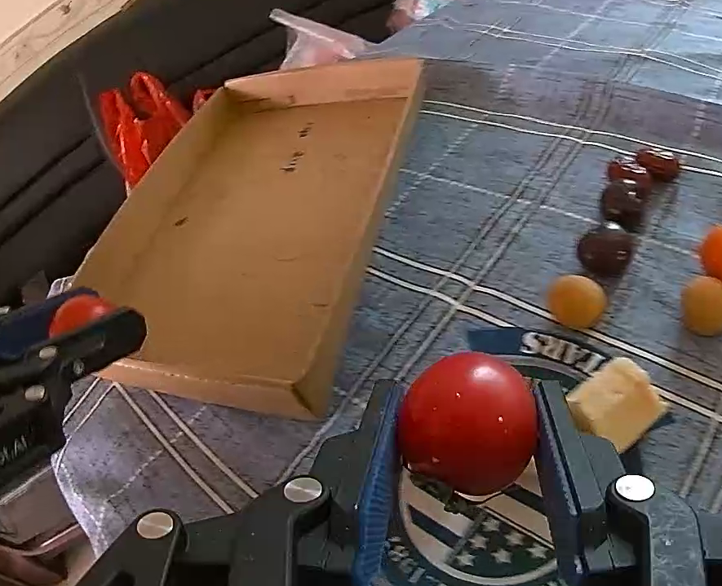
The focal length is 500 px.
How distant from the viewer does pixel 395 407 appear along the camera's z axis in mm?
110

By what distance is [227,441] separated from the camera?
25.0 centimetres

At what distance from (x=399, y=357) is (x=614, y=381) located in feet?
0.35

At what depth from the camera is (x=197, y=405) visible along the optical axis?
0.27 metres

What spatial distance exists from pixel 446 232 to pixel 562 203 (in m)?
0.07

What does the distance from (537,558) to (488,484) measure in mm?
98

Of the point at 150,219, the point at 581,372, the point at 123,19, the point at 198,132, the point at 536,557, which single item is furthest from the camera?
the point at 123,19

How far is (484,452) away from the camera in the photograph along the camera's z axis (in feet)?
0.32

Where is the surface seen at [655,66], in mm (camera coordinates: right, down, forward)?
(242, -193, 340)

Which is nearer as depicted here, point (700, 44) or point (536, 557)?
point (536, 557)

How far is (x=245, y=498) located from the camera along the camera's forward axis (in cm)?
22.3

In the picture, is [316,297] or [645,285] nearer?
[645,285]

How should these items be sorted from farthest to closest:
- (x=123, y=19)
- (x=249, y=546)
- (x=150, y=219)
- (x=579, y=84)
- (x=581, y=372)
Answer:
(x=123, y=19) > (x=150, y=219) > (x=579, y=84) > (x=581, y=372) > (x=249, y=546)

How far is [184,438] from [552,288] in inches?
8.20

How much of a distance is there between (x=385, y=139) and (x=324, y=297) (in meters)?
0.15

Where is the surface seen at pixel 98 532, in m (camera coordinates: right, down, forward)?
(-0.153, 0.131, 0.230)

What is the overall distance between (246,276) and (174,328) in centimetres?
5.8

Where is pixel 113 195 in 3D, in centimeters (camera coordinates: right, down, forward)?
(-59.9, -21.8, 108.2)

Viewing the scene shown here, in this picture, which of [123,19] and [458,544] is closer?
[458,544]

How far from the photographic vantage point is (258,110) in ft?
1.51

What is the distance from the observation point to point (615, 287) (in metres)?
0.23

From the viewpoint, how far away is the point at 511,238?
27.4 centimetres

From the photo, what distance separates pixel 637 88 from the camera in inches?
11.81
